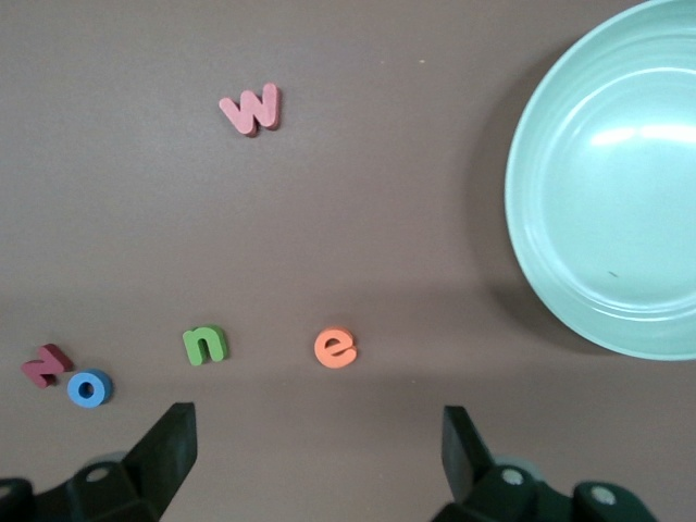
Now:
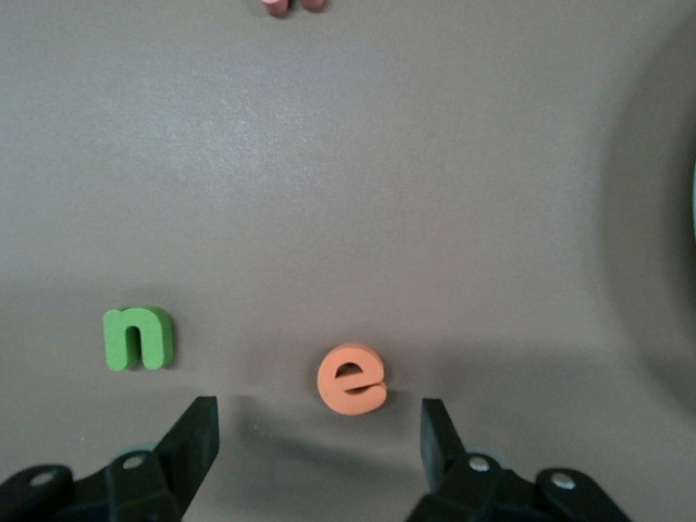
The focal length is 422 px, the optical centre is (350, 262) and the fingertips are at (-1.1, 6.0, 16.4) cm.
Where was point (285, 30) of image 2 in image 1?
[256, 143]
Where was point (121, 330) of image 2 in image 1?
[195, 341]
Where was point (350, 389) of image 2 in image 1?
[335, 353]
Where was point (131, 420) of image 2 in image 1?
[210, 393]
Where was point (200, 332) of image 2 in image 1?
[241, 334]
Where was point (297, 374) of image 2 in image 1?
[303, 349]
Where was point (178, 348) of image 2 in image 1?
[230, 346]
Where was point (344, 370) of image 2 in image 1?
[329, 343]
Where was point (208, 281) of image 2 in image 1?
[239, 304]
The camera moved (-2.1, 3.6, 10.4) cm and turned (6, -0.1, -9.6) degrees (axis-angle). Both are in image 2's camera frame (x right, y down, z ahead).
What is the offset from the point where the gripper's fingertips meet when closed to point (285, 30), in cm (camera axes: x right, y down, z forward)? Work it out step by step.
Match in image 1: (256, 143)
Lens distortion: small
Corrected for the turn = (256, 143) rotated by (-6, 0.1, 9.6) degrees = (276, 176)
Disparity in y = 176 − 30 = 146 px
Pixels from centre = 176 − 262 = -86 px
Depth = (focal length × move down − pixels from centre × move ahead) ÷ disparity = (422 × 3.6 − (-86) × 10.4) ÷ 146 = (1519.2 − (-894.4)) ÷ 146 = 2413.6 ÷ 146 = 16.5 cm
Right of the camera = (x − centre x) × depth ÷ focal length = (285 − 350) × 16.5 ÷ 422 = -2.5 cm
Down from the camera = (y − centre y) × depth ÷ focal length = (30 − 262) × 16.5 ÷ 422 = -9.1 cm
From the fingertips = (right, down, depth) − fingertips = (-2.5, -9.1, 16.5) − (-1.1, 6.0, 16.4) = (-1.4, -15.1, 0.1) cm
Would the fingertips close on that exact spot? no
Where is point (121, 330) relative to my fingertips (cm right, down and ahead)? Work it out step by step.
Match in image 1: (195, 341)
Lens distortion: small
Corrected for the turn = (195, 341) rotated by (-6, 0.1, 9.6) degrees = (177, 360)
Disparity in x = 177 − 121 = 56 px
Pixels from centre = 177 − 350 = -173 px
Depth = (focal length × move right − pixels from centre × move ahead) ÷ disparity = (422 × (-2.1) − (-173) × 10.4) ÷ 56 = (-886.2 − (-1799.2)) ÷ 56 = 913 ÷ 56 = 16.3 cm
Right of the camera = (x − centre x) × depth ÷ focal length = (121 − 350) × 16.3 ÷ 422 = -8.8 cm
Down from the camera = (y − centre y) × depth ÷ focal length = (330 − 262) × 16.3 ÷ 422 = 2.6 cm
From the fingertips = (right, down, depth) − fingertips = (-8.8, 2.6, 16.3) − (-1.1, 6.0, 16.4) = (-7.7, -3.4, -0.1) cm
Would the fingertips close on that exact spot? no
